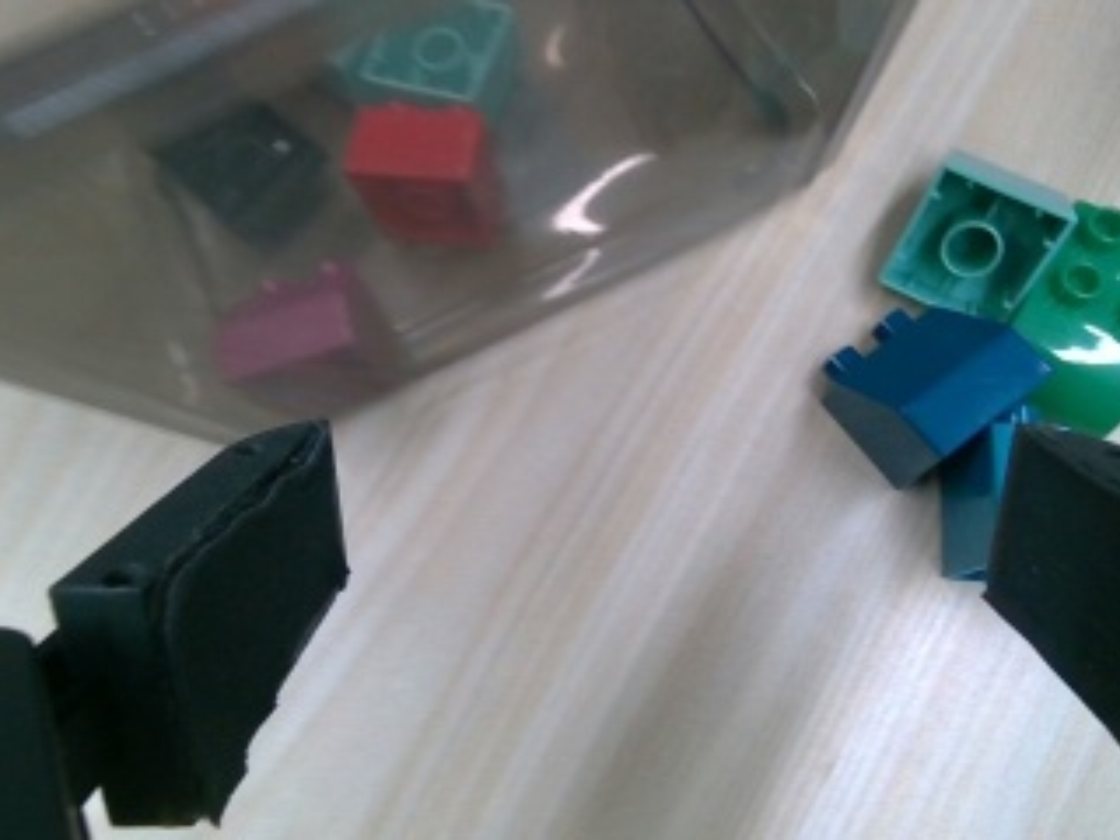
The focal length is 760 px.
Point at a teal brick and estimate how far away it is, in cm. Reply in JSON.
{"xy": [992, 222], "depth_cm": 18.2}
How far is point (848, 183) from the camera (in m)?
0.211
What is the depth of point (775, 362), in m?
0.197
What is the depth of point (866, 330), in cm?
19.7
